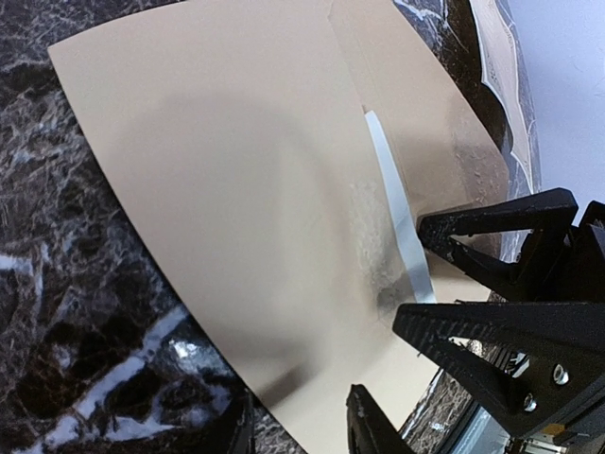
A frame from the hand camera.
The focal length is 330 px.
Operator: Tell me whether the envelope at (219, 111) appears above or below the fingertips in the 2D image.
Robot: In the 2D image, the envelope at (219, 111) is above the fingertips.
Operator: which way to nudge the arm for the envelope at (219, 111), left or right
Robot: Confirmed: left.
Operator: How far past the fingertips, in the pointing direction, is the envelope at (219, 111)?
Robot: 2.6 centimetres from the fingertips.
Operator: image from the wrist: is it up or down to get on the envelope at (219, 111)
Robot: Shift up, then it points at the envelope at (219, 111).
